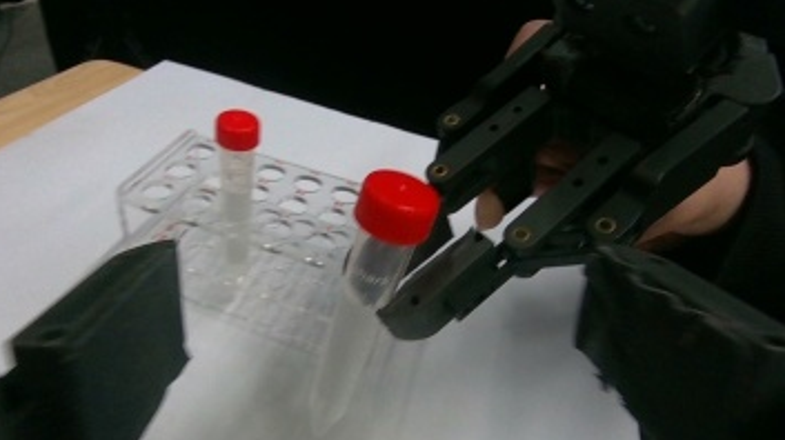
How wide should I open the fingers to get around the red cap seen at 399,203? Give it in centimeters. Looks like 2.0 cm.
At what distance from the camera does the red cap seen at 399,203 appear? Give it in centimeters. It's 12.0 cm away.
